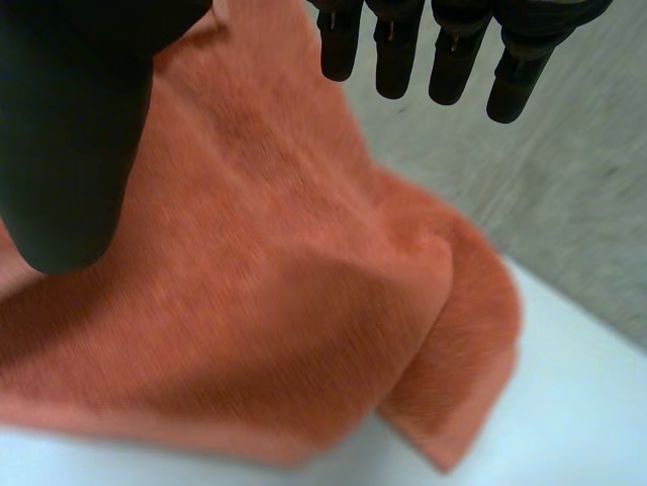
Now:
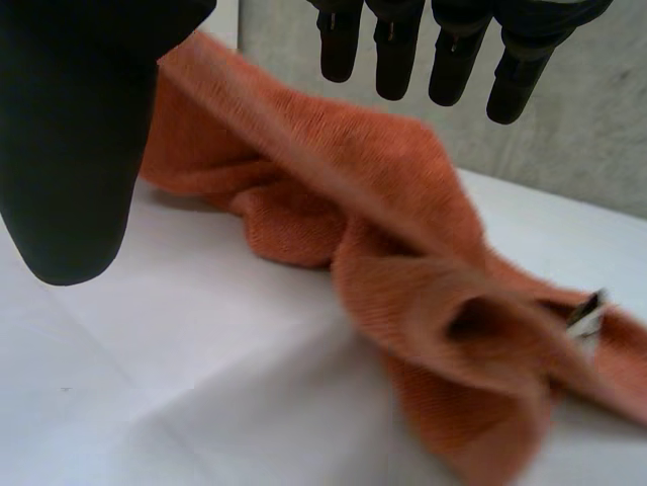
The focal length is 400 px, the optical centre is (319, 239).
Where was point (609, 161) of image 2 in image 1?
[575, 248]
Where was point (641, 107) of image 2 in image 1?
[617, 206]
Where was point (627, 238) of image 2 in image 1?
[560, 325]
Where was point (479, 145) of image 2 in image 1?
[465, 195]
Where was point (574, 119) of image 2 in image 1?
[556, 198]
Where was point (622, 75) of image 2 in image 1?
[609, 170]
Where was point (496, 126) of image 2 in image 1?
[485, 182]
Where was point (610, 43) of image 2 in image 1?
[607, 136]
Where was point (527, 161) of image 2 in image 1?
[503, 224]
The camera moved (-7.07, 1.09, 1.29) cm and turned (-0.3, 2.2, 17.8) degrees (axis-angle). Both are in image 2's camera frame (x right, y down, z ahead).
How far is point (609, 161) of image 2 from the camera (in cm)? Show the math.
In image 1: (575, 248)
Lens distortion: small
With the camera's turn undone = (575, 248) rotated by (0.3, -2.2, -17.8) degrees = (545, 171)
Parallax in x = 545 - 609 = -64 px
Pixels from centre = 545 - 319 = 226 px
Depth = (focal length * move right - pixels from centre * move ahead) / parallax = (400 * (-7.07) - 226 * 1.29) / (-64) = (-2828 - 291.54) / (-64) = -3119.54 / (-64) = 48.7 cm
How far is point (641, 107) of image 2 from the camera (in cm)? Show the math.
In image 1: (617, 206)
Lens distortion: small
With the camera's turn undone = (617, 206) rotated by (0.3, -2.2, -17.8) degrees = (570, 120)
Parallax in x = 570 - 641 = -71 px
Pixels from centre = 570 - 319 = 251 px
Depth = (focal length * move right - pixels from centre * move ahead) / parallax = (400 * (-7.07) - 251 * 1.29) / (-71) = (-2828 - 323.79) / (-71) = -3151.79 / (-71) = 44.4 cm
